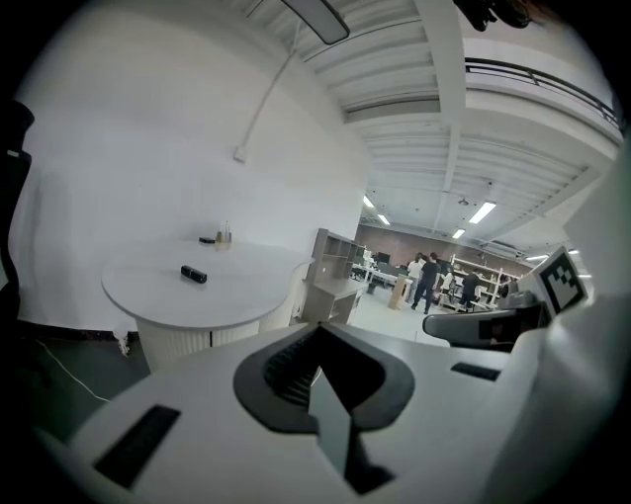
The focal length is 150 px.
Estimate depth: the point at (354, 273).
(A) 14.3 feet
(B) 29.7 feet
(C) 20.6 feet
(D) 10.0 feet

(A)

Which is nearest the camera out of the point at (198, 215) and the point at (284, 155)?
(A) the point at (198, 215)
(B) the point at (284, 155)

(A)

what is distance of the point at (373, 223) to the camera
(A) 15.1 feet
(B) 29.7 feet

(A)

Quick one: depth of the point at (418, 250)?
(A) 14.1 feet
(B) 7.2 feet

(A)

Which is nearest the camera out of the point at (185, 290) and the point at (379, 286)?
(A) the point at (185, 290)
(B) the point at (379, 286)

(A)

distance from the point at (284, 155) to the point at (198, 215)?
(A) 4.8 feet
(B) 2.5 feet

(B)

